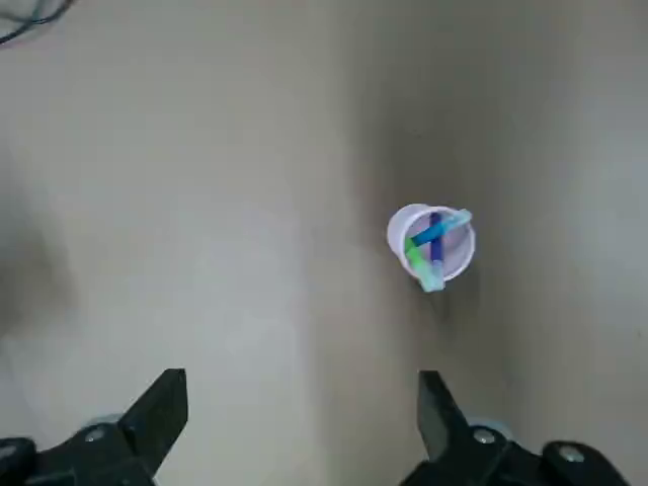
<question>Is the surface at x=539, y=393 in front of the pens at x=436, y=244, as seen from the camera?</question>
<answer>no</answer>
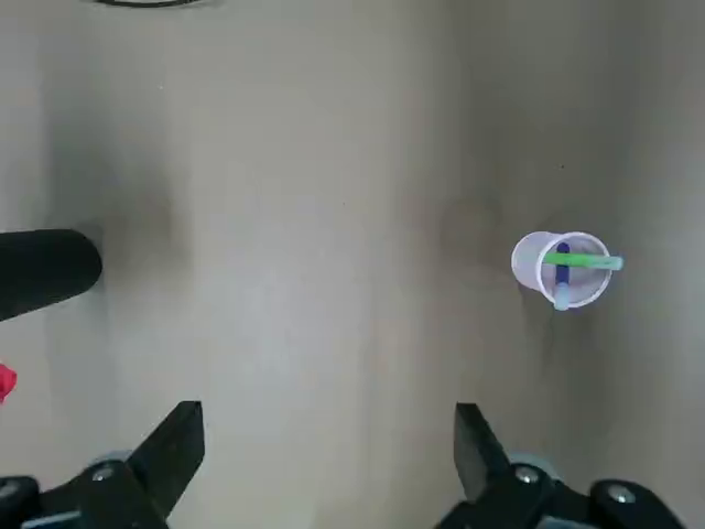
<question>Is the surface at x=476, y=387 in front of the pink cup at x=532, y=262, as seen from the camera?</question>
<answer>no</answer>
